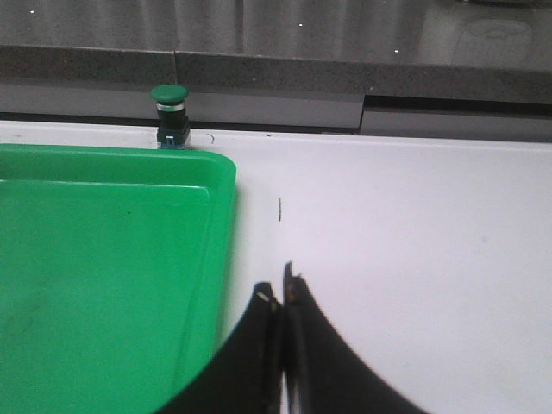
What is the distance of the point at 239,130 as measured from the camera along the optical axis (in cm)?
54.5

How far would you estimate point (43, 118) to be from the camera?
1.760 feet

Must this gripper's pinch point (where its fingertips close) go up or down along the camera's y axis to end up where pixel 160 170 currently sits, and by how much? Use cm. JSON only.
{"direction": "up", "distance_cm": 5.8}

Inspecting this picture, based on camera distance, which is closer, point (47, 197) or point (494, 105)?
point (47, 197)

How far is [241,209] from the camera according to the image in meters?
0.397

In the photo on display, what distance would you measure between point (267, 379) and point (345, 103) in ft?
1.585

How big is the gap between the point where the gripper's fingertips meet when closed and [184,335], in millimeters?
180

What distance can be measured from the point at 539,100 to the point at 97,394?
53.4 centimetres

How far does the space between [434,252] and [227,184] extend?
0.187 meters

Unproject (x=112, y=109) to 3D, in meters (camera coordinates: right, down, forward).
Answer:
(-0.199, -0.108, 0.528)

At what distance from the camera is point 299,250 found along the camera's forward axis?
0.354 m

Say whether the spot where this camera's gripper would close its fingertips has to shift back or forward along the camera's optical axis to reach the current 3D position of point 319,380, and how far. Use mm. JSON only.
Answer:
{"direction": "back", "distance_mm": 48}

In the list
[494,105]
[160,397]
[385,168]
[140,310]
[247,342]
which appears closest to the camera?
[247,342]

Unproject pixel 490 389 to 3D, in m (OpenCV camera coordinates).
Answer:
(0.130, 0.116, 0.258)

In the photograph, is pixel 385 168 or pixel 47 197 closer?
pixel 47 197

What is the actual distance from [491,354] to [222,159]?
0.269 metres

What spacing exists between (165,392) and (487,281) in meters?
0.249

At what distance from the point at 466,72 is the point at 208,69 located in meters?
0.292

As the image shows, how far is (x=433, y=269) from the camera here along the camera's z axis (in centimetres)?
34.1

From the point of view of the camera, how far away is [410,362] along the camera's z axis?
0.271 m

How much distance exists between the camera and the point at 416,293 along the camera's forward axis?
319 millimetres

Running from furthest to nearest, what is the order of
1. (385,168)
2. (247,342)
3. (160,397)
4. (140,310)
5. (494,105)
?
(494,105) → (385,168) → (140,310) → (160,397) → (247,342)

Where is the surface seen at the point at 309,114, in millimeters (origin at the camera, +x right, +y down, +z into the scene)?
(45, -104, 533)

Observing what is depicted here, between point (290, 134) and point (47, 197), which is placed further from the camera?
point (290, 134)

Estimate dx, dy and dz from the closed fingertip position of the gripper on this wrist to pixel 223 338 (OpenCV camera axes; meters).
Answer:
(-0.035, 0.060, 0.161)

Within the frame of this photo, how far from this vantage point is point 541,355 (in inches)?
10.97

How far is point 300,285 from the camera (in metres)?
0.106
